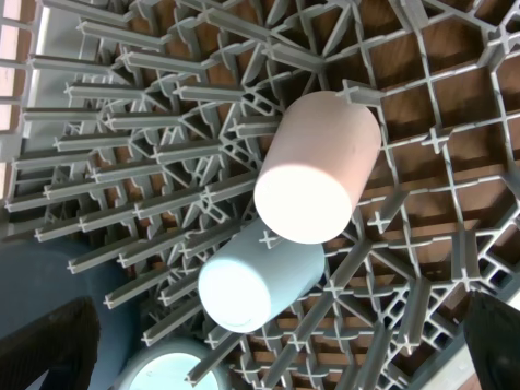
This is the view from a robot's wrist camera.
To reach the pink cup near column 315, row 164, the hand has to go right.
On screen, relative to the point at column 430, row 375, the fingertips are higher.
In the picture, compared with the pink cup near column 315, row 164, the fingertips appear lower.
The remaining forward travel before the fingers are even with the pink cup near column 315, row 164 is 10.6 centimeters.
